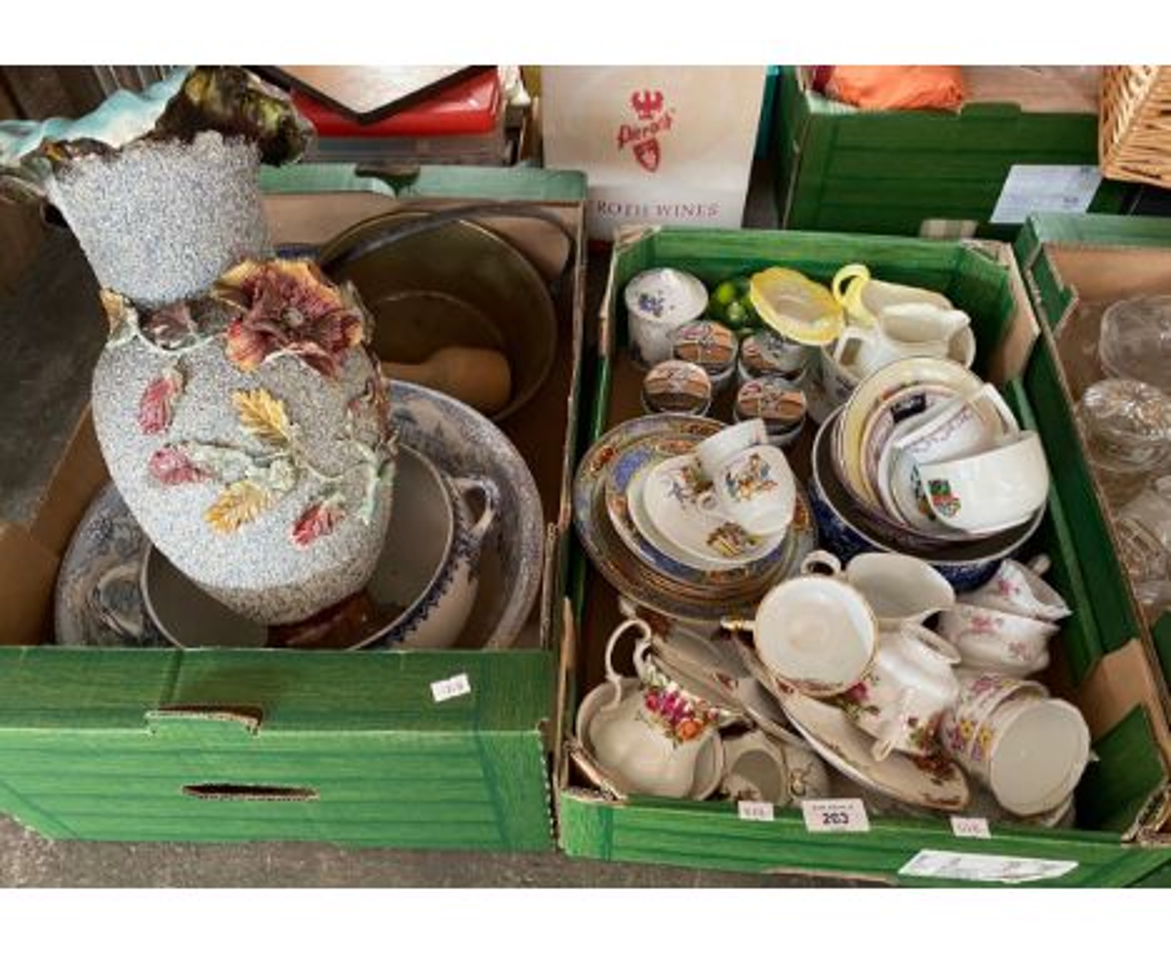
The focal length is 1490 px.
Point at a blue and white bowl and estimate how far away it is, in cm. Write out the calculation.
Location: (866, 536)
Edges: (809, 489), (997, 566)
Size in the image = sqrt((997 - 809)^2 + (566 - 489)^2) = 203 px
Real size ≈ 18.7 cm
Distance from the camera = focal length * real size / size in the image = 1490 * 18.7 / 203 = 137.3 cm
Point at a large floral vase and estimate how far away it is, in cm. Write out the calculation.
Location: (251, 436)
Edges: (206, 296), (311, 614)
Size in the image = sqrt((311 - 206)^2 + (614 - 296)^2) = 335 px
Real size ≈ 24.8 cm
Distance from the camera = focal length * real size / size in the image = 1490 * 24.8 / 335 = 110.3 cm
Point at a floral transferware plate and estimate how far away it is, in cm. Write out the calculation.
Location: (621, 554)
Edges: (579, 466), (756, 601)
Size in the image = sqrt((756 - 579)^2 + (601 - 466)^2) = 223 px
Real size ≈ 20.3 cm
Distance from the camera = focal length * real size / size in the image = 1490 * 20.3 / 223 = 135.6 cm
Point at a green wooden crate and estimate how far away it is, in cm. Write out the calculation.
Location: (917, 163)
Edges: (776, 166), (1129, 186)
Size in the image = sqrt((1129 - 776)^2 + (186 - 166)^2) = 354 px
Real size ≈ 41.8 cm
Distance from the camera = focal length * real size / size in the image = 1490 * 41.8 / 354 = 175.9 cm
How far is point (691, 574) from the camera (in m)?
1.342
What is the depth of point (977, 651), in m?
1.302
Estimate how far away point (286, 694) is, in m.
1.149
